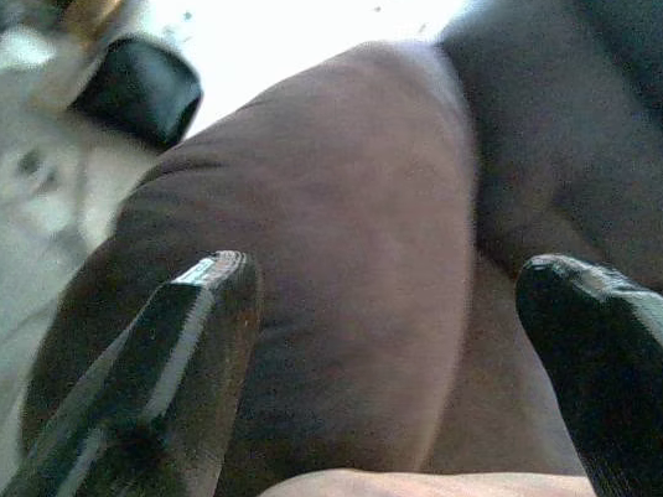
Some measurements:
- Which is at less depth: the point at x=201, y=233 or the armrest at x=330, y=217?
- Of the armrest at x=330, y=217 and the point at x=201, y=233, the one nearer the lens is the point at x=201, y=233.
- Measure the point at x=413, y=418 to the armrest at x=330, y=217, straight line. Answer in centimeters. No need to be exact.
- The 3D distance between the point at x=413, y=418 and the armrest at x=330, y=217 comes to 13 centimeters.
- is the camera less than 100 centimeters away from the point at x=21, y=343
True or false?
- True.
- How far would I have to move to get from the point at x=532, y=335 to the point at x=227, y=293 in a straight line in centimeters? No need to be exact.
- The distance separating the point at x=532, y=335 and the point at x=227, y=293 is roughly 6 centimeters.
